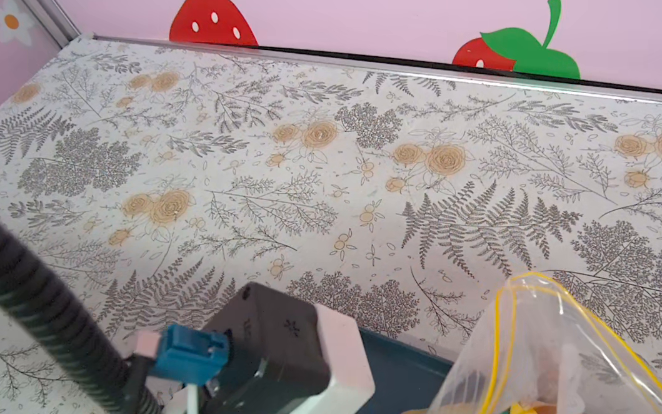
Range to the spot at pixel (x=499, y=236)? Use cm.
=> around 35 cm
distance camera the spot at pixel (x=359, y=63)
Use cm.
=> around 56 cm
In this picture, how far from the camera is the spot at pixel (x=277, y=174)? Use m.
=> around 0.47 m
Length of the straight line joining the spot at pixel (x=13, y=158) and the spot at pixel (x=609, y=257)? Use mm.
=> around 689 mm
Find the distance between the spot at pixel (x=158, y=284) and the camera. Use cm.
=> around 42 cm
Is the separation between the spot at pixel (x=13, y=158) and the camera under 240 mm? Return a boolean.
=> false
